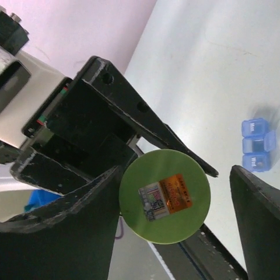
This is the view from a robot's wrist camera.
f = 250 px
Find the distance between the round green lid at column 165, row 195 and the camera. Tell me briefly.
12.9 centimetres, roughly.
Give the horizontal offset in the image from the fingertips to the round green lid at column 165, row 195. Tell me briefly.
Roughly 0.6 centimetres left for the round green lid at column 165, row 195.
